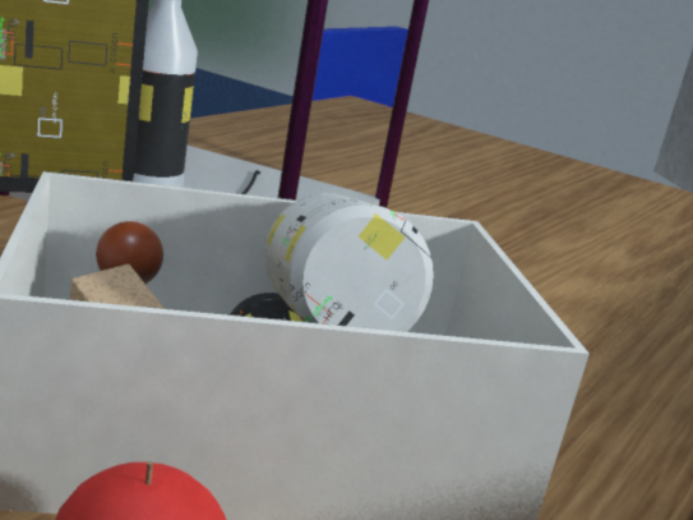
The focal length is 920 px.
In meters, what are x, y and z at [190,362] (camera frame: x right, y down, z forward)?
(-0.076, 0.050, 0.444)

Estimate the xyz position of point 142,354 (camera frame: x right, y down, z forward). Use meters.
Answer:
(-0.099, 0.046, 0.438)

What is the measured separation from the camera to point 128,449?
0.46m

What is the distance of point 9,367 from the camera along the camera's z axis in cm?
43.0

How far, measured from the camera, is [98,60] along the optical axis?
641 millimetres

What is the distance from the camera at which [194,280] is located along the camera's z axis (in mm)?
637

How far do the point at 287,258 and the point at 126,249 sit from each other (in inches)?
4.57

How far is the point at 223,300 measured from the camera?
0.65 meters

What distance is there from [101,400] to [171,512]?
94 mm

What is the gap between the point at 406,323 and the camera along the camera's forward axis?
50.3 cm

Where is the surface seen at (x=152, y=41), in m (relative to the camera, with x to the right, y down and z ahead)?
(-0.190, -0.214, 0.899)

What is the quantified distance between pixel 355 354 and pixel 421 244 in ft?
0.26

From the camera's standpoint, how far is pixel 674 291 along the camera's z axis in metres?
0.97

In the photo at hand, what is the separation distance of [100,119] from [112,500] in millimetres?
359

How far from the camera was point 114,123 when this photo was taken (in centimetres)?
66.2

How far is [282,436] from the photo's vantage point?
467 mm
